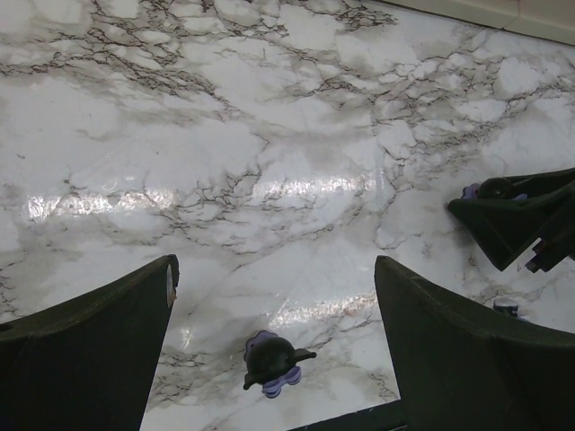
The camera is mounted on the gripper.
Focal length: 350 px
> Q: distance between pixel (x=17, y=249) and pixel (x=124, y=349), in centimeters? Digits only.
20.1
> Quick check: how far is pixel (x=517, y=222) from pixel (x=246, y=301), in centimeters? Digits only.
24.1
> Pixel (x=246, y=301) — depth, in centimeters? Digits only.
29.5
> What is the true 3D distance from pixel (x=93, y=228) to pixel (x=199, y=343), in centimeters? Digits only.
12.0
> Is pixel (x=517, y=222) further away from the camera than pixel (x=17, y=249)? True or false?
True
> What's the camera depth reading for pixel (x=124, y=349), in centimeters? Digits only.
10.3
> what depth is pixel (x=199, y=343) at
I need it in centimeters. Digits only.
28.1
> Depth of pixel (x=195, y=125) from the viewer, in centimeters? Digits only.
28.8
